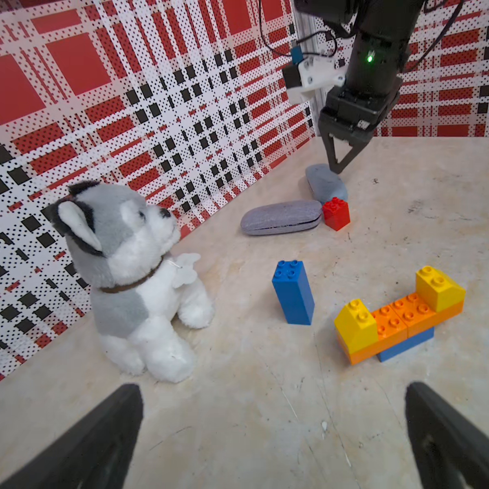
**Question:** How far left or right should I steer the arm to line up with the partly built fork? (Unit: inches)
**Answer:** 5.2 in to the right

**Question:** How far left or right should I steer the arm to line up with the tall blue lego brick? (Unit: inches)
**Answer:** 1.1 in to the right

**Question:** If the hand keeps moving straight where it points, how far until the fingertips are level with the partly built fork? (Unit: inches)
**Answer:** ~6.1 in

**Question:** How far to go forward till I'm level with the tall blue lego brick? (Unit: inches)
**Answer:** ~7.9 in

